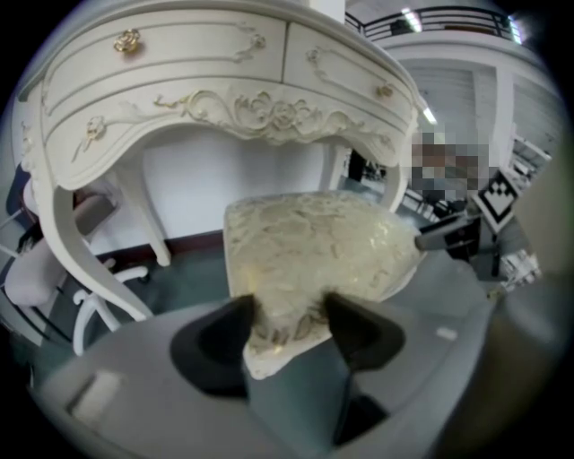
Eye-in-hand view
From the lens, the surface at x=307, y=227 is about 5.1 in away.
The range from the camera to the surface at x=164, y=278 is 19.2 in.
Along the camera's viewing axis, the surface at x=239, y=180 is 22.7 in out.
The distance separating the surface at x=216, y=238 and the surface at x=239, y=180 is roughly 13.0 in.
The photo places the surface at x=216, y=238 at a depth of 26.6 in.
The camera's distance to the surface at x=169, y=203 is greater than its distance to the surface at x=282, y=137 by 12.2 in.
